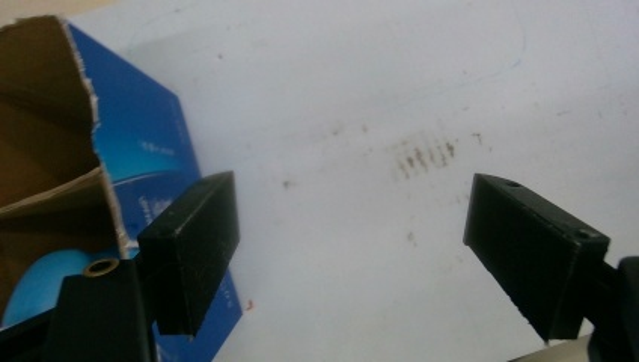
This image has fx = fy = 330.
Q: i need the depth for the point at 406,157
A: approximately 0.351 m
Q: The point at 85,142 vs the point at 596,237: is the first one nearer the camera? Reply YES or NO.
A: NO
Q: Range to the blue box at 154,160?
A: approximately 0.251 m
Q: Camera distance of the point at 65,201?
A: approximately 0.223 m
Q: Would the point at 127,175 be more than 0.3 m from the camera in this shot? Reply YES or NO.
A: NO
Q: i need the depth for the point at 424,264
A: approximately 0.351 m
